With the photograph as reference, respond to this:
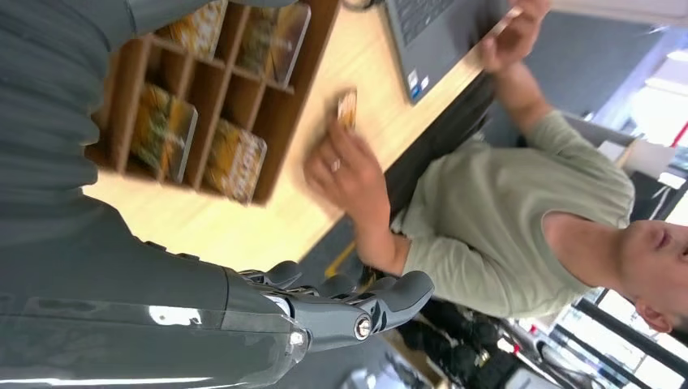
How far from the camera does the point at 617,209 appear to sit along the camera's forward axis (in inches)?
23.55

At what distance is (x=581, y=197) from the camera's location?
603 millimetres

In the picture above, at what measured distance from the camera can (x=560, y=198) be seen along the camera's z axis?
0.599 metres

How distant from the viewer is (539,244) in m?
0.580

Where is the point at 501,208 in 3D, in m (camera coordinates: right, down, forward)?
(0.280, 0.017, 0.613)

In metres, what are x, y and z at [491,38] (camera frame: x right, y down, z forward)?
(0.252, -0.273, 0.588)

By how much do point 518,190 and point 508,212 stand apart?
0.044 m

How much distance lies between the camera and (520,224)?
0.594m

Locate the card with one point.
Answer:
(346,108)

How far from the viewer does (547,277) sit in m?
0.576

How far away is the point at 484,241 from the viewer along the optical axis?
610 mm

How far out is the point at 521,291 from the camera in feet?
1.910
